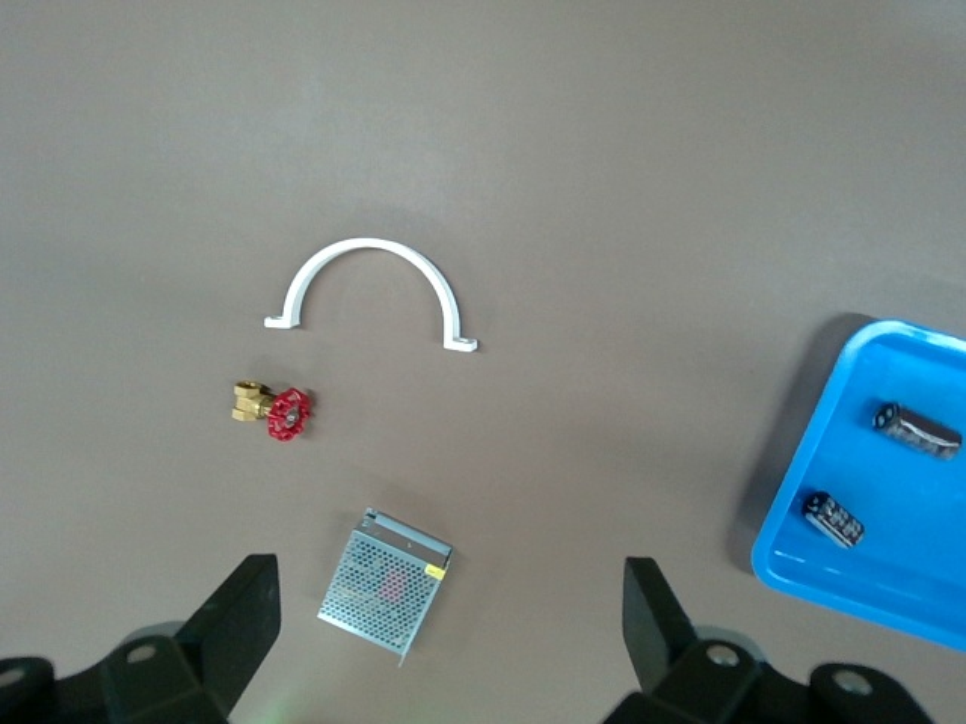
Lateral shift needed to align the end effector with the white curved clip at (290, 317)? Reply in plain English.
Maybe 175 millimetres left.
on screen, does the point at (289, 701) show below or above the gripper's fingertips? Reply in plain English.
In the shot, the point at (289, 701) is below the gripper's fingertips.
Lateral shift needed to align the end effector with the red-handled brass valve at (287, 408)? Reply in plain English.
Maybe 178 millimetres left.
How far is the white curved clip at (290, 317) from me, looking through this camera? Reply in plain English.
546 millimetres or so.
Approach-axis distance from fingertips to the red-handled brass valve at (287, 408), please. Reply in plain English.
The red-handled brass valve at (287, 408): 384 millimetres.
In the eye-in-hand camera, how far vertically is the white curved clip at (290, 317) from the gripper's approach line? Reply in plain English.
That's 76 millimetres up, gripper frame.
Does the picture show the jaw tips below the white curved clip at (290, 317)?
Yes.
